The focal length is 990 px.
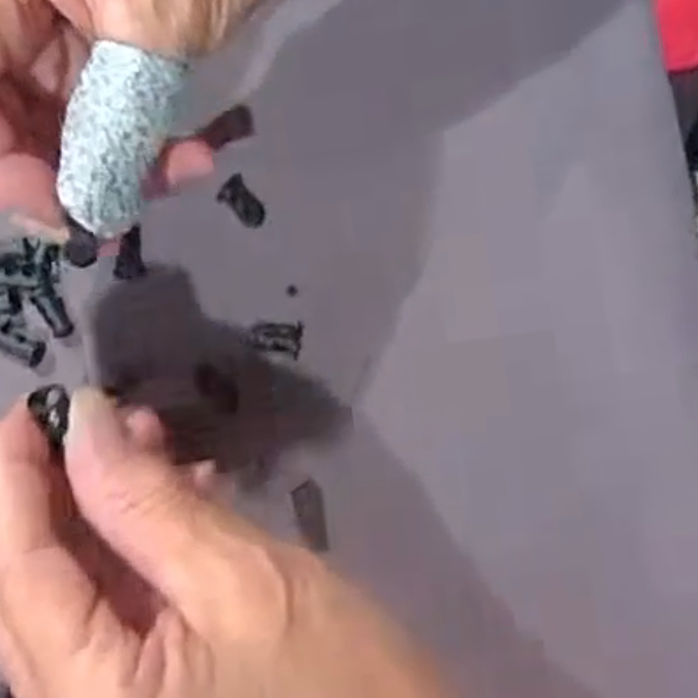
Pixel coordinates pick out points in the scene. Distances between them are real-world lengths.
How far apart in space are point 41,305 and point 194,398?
0.186ft

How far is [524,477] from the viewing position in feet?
0.99

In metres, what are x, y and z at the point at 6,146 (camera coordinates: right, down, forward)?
(-0.081, -0.048, 0.226)

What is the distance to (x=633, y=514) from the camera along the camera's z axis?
0.30 m

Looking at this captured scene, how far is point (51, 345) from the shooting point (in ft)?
0.98

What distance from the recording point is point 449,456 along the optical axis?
30.2cm

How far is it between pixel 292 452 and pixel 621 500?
3.95 inches

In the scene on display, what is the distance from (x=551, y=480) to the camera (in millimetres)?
303

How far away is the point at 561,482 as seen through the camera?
304 millimetres

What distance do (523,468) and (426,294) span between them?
61mm

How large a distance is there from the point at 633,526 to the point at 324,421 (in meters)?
0.10

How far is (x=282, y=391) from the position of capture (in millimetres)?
301

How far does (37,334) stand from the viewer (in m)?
0.30

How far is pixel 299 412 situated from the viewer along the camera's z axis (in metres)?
0.30

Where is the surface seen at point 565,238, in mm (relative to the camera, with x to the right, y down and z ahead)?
(68, -35, 320)

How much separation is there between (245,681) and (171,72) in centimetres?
13.6

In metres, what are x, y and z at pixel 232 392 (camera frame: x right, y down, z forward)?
(-0.036, 0.013, 0.297)
